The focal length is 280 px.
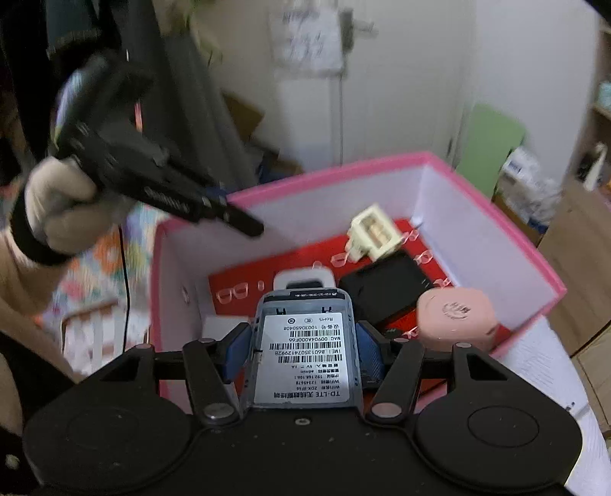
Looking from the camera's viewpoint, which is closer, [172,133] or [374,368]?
[374,368]

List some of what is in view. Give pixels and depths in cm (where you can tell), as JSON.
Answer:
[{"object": "pink box", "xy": [496, 213]}, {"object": "grey router", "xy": [303, 343], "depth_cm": 11.3}]

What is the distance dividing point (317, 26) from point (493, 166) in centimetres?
114.7

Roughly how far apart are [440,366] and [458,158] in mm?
1857

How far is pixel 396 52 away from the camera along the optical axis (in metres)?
1.045

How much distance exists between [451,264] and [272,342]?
0.834 ft

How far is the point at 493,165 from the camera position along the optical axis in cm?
123.6

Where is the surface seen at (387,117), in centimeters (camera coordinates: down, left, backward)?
(-73.6, -45.1, -128.9)

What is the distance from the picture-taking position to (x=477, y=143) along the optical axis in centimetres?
131.2

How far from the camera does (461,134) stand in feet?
4.657

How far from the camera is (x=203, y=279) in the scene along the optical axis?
30.5 cm

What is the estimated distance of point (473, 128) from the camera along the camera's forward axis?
130.3cm

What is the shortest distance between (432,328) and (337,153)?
1.323 meters

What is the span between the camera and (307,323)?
12.1 centimetres

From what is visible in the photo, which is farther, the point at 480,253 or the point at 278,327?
the point at 480,253

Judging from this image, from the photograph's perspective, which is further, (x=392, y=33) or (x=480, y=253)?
(x=392, y=33)

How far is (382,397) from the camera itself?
60mm

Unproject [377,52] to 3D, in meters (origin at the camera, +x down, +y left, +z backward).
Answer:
(-0.968, -0.363, -1.034)
